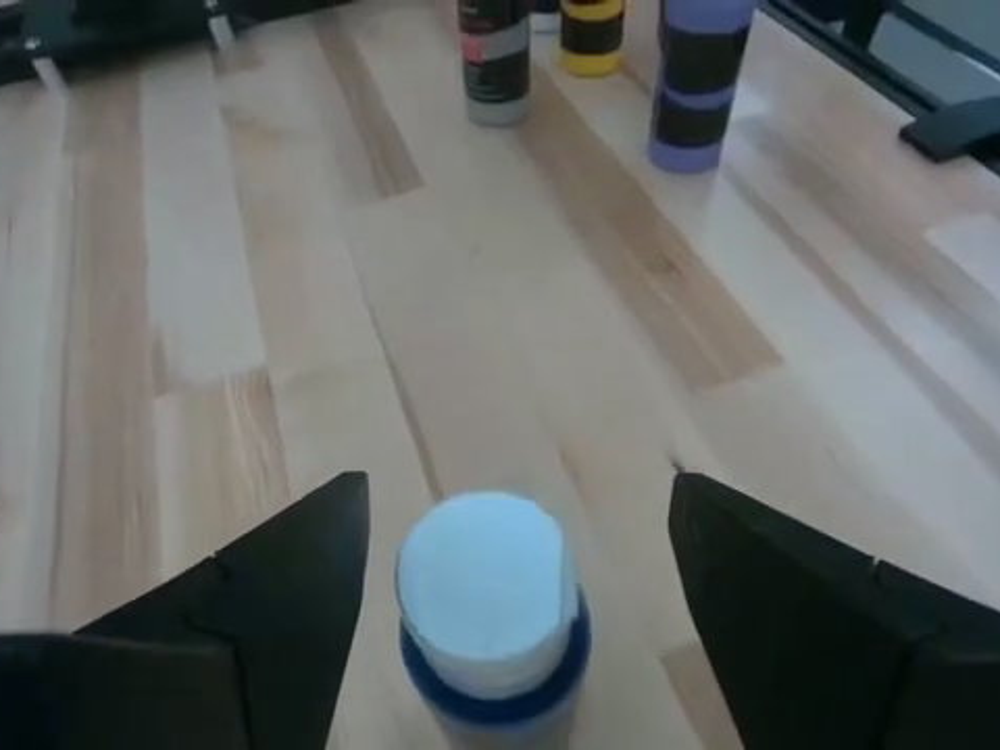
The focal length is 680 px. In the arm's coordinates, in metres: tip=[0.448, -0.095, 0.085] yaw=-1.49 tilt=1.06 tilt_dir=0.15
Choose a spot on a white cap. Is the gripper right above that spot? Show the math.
White cap: at (490, 594)
Going straight down, the gripper lands at: (553, 678)
Offset right in the image ≈ -0.007 m
Offset up in the image ≈ -0.017 m (measured parallel to the ground, though from here the point appears above the landing spot)
Image right, in the arm's axes = (cos(yaw), sin(yaw)) = (cos(-1.49), sin(-1.49)) = (0.081, -0.997)
Image up, in the arm's axes = (-sin(yaw), cos(yaw)) = (0.997, 0.081)
Move = offset right × image right + offset up × image up = -0.007 × (0.081, -0.997) + (-0.017) × (0.997, 0.081) = (-0.018, 0.006) m
New position = tip + move = (0.448, -0.095) + (-0.018, 0.006) = (0.430, -0.089) m
Length of the move = √((-0.018)² + 0.006²) = 0.019 m
Lined up (within 0.02 m)? 0.019 < 0.02, so yes
